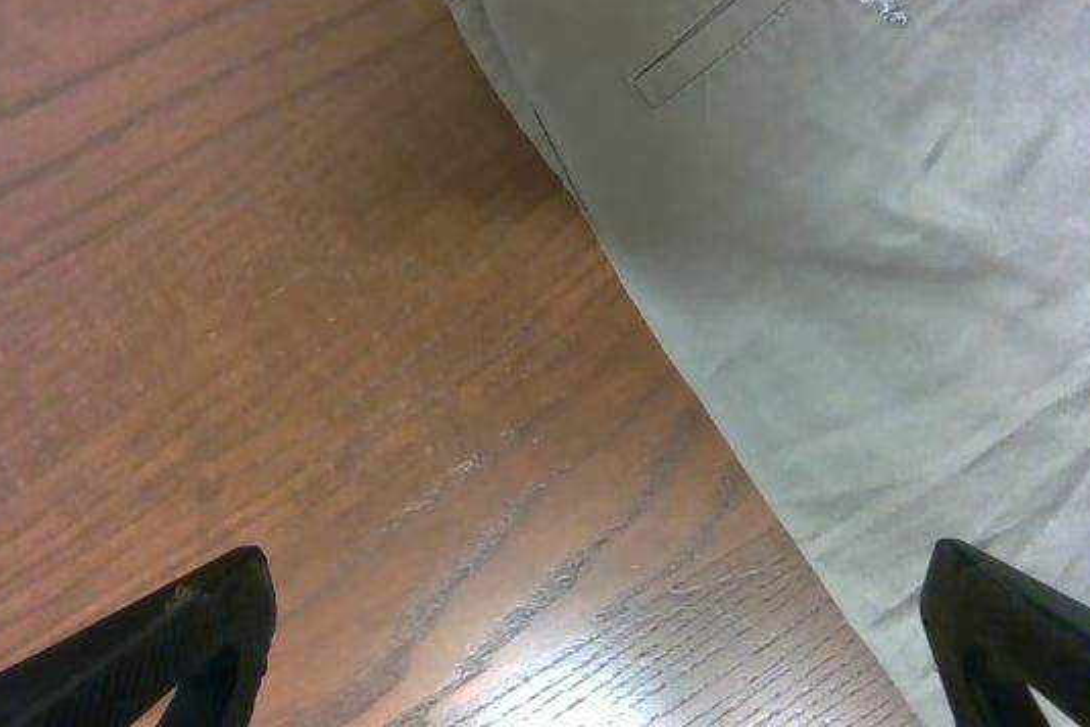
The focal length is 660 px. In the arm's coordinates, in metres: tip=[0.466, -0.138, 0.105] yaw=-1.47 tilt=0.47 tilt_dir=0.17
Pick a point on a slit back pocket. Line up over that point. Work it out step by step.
Slit back pocket: at (717, 33)
Going straight down, the gripper lands at: (605, 484)
Error right in the image ~ 0.032 m
Error up in the image ~ 0.131 m
Image right, in the arm's axes = (cos(yaw), sin(yaw)) = (cos(-1.47), sin(-1.47)) = (0.101, -0.995)
Image up, in the arm's axes = (-sin(yaw), cos(yaw)) = (0.995, 0.101)
Move = error right * image right + error up * image up = 0.032 * (0.101, -0.995) + 0.131 * (0.995, 0.101) = (0.134, -0.019) m
Goal = tip + move = (0.466, -0.138) + (0.134, -0.019) = (0.600, -0.157) m
Length of the move = sqrt(0.134**2 + (-0.019)**2) = 0.135 m
Already lined up (within 0.02 m)? 0.135 >= 0.02, so no
